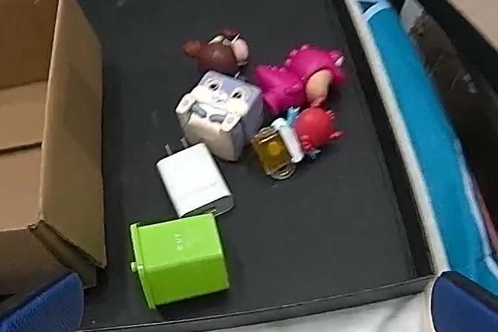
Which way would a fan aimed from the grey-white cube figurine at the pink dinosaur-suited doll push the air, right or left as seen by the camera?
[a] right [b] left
a
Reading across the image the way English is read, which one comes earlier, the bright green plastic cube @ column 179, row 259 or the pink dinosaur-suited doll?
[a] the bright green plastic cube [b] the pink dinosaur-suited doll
a
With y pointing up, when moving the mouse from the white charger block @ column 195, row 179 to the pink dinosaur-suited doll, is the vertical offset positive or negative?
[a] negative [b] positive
b
